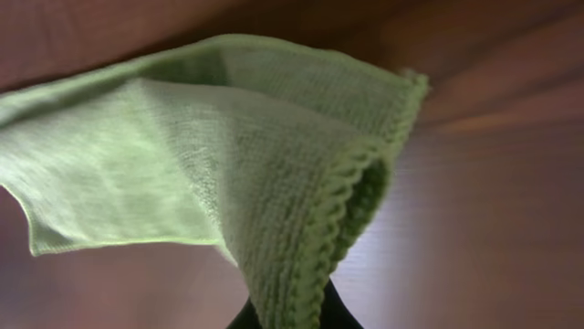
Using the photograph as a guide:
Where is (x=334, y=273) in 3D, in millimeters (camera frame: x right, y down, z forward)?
(29, 71, 191)

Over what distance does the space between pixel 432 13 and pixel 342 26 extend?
3.5cm

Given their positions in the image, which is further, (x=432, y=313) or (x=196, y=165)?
(x=432, y=313)

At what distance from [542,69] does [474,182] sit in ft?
0.175

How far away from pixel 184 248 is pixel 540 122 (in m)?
0.222

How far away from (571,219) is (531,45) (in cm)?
8.5

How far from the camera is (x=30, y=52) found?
174 mm

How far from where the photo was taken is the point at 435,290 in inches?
6.92

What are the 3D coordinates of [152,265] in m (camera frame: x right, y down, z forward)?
(-0.111, 0.083, 0.240)

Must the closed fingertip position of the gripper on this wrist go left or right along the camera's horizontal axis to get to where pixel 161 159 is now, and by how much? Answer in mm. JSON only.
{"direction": "left", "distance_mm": 75}

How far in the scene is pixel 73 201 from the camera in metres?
0.217

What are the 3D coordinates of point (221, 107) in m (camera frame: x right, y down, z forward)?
(-0.027, -0.022, 0.116)

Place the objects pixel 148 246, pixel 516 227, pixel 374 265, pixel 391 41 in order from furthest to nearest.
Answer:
1. pixel 148 246
2. pixel 374 265
3. pixel 516 227
4. pixel 391 41

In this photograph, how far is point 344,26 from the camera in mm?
124

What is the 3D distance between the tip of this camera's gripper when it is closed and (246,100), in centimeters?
6.3

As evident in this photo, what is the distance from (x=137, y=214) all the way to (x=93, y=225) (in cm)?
4.9

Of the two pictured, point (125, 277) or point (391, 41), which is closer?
point (391, 41)

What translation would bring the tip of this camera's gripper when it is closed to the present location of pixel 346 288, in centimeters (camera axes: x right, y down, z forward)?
(3.8, 4.7, 10.0)

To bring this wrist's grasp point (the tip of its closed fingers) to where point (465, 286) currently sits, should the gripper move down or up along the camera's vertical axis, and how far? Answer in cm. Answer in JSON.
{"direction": "down", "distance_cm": 3.6}

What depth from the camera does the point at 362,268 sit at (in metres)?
0.183

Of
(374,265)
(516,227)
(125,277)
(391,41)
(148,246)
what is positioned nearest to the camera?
(391,41)

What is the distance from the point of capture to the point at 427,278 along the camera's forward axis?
17.3 cm

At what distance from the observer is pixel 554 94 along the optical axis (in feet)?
0.379

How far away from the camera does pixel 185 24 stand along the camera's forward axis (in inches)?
5.58

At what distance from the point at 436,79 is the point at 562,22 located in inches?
1.69

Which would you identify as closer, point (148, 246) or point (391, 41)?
point (391, 41)

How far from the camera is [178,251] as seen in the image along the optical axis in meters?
0.223
